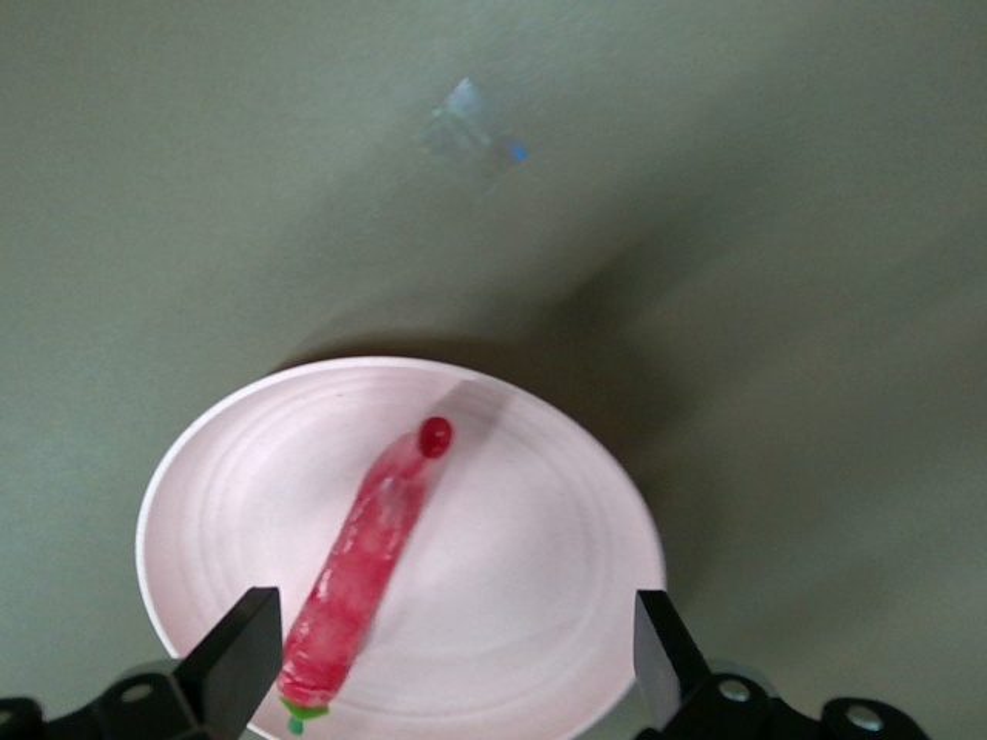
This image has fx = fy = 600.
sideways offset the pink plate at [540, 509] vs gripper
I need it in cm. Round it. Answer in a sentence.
The sideways correction needed to align the end effector with the pink plate at [540, 509] is 3 centimeters right.
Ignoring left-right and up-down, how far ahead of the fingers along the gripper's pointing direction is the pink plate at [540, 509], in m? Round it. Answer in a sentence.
Measured along the approach axis, the fingertips are short of the pink plate at [540, 509] by 0.06 meters.
